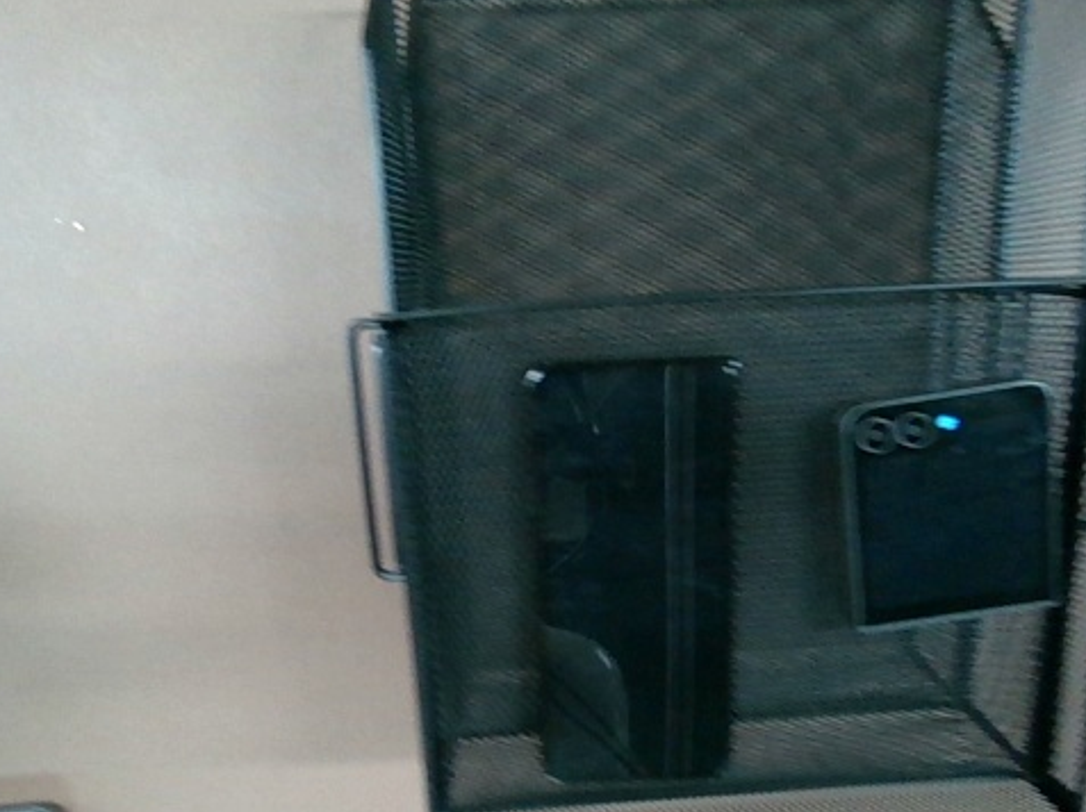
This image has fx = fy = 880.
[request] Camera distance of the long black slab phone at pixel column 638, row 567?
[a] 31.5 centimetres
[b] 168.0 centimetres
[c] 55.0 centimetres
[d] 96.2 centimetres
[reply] a
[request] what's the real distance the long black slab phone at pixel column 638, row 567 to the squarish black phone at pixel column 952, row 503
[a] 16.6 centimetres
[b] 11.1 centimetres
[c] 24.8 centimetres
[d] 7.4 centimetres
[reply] b
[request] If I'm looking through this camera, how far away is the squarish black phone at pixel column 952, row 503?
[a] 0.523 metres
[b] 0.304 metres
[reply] b
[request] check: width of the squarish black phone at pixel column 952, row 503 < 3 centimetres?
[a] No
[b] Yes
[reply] a
